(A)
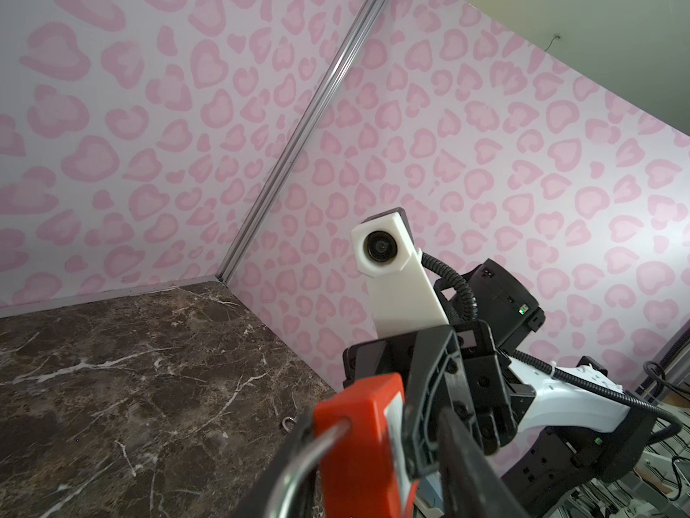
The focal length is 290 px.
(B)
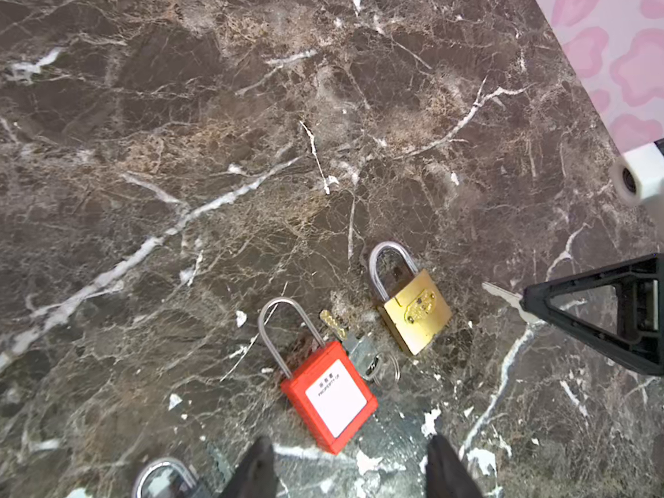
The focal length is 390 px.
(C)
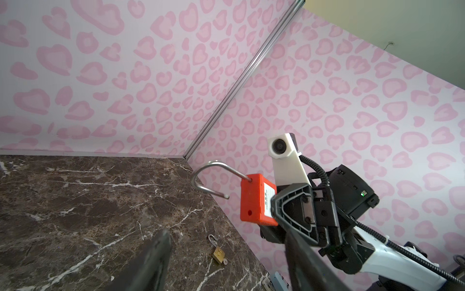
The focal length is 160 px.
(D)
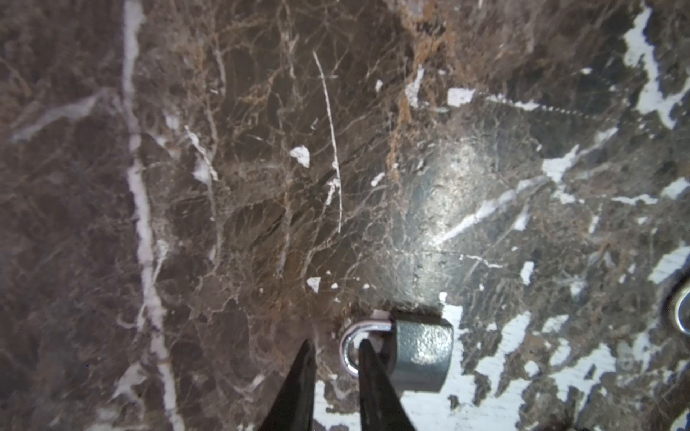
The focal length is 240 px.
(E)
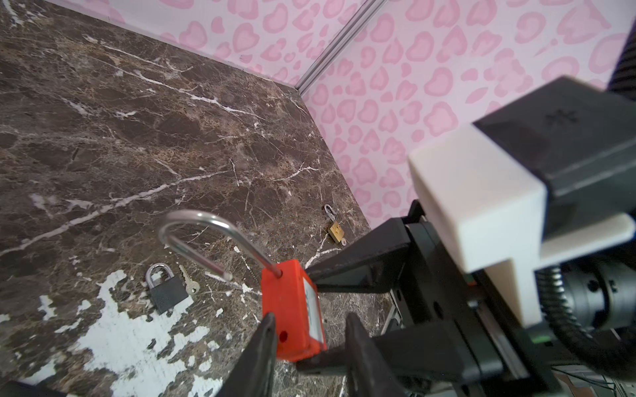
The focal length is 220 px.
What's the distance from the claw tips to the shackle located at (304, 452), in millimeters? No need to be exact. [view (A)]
29 millimeters away.
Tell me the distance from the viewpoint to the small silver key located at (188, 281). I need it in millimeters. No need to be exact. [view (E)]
Maybe 280 millimeters.
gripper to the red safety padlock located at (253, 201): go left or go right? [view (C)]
Right for the red safety padlock located at (253, 201).
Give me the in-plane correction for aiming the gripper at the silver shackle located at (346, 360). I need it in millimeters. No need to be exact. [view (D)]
Move the gripper 6 millimeters to the right and 21 millimeters down.
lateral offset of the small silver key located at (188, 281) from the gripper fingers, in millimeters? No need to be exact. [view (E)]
Best guess: 149 millimeters to the left.
